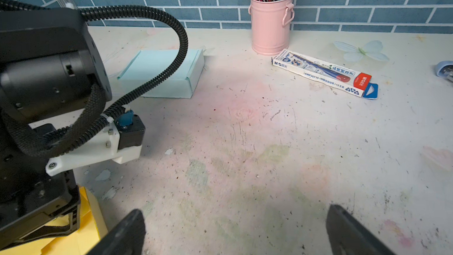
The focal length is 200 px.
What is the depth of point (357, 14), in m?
0.513
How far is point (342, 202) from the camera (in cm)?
24.8
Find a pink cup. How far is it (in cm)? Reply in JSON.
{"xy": [272, 18], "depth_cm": 42.1}
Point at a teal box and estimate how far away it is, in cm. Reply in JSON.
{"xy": [150, 62], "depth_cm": 43.5}
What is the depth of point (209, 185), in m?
0.280
